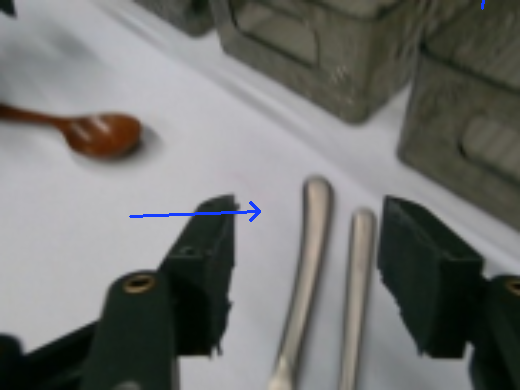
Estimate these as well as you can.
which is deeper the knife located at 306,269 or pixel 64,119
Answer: Pixel 64,119 is the farther one.
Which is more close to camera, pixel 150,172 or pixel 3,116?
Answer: Pixel 150,172 is closer to the camera.
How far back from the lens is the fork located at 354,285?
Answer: I'd say 176 mm.
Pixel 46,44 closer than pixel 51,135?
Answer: no
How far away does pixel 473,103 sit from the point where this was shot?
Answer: Depth: 153 mm.
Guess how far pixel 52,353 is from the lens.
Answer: Around 63 mm.
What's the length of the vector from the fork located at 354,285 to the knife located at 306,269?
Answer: That's roughly 26 mm.
